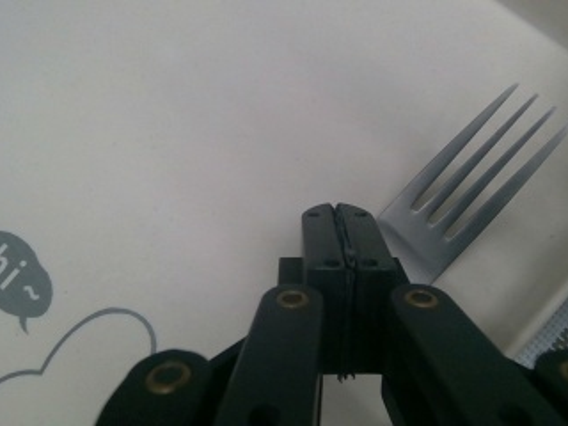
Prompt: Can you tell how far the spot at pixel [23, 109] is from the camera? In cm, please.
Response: 13.7

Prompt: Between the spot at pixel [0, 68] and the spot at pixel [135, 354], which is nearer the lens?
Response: spot at pixel [135, 354]

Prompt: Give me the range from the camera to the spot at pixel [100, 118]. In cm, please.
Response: 13.3

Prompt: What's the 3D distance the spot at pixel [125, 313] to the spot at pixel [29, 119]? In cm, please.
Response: 7.6

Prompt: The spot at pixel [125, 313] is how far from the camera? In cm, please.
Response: 11.6

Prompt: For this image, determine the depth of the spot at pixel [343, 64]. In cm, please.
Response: 12.9

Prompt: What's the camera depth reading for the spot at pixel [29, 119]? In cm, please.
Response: 13.6

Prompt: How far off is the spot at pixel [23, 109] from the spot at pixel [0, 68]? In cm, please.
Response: 2.0

